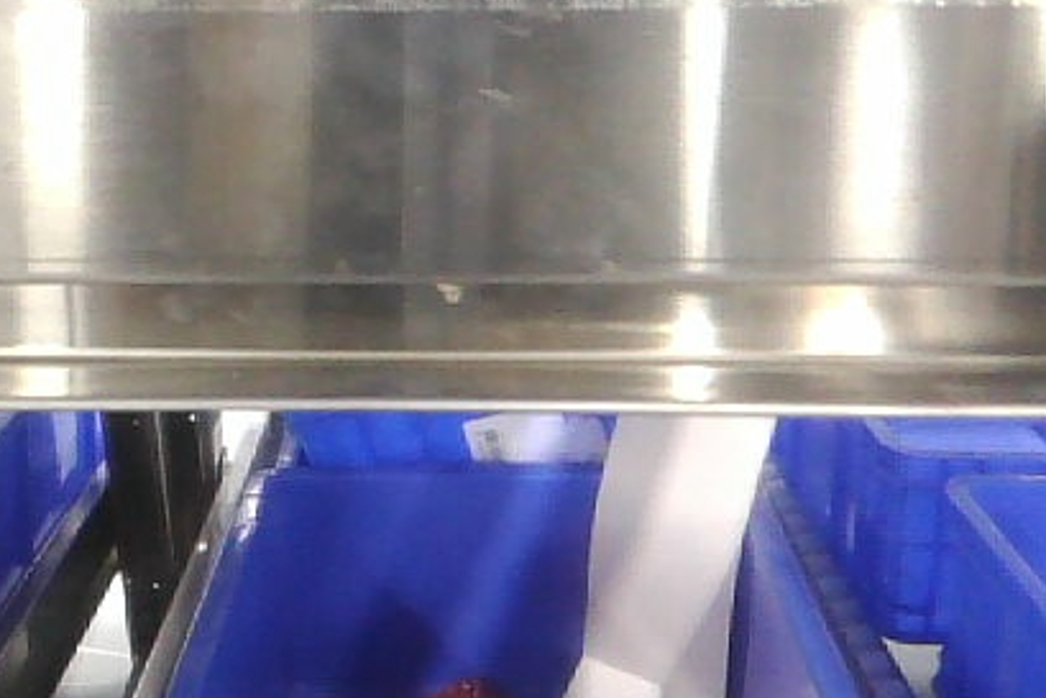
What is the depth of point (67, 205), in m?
0.278
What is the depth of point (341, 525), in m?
0.909
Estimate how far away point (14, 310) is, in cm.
31.6
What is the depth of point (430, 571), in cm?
90.7
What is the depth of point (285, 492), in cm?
89.8
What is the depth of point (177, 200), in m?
0.277
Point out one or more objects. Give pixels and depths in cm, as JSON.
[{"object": "white paper strip", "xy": [684, 487], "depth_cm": 84.7}, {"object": "stainless steel shelf rail", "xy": [643, 182], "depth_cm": 27.2}]
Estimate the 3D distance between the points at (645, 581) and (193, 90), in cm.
67.7
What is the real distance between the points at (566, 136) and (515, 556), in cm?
67.1
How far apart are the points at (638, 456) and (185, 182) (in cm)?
64.3
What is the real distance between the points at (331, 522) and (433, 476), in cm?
8.3
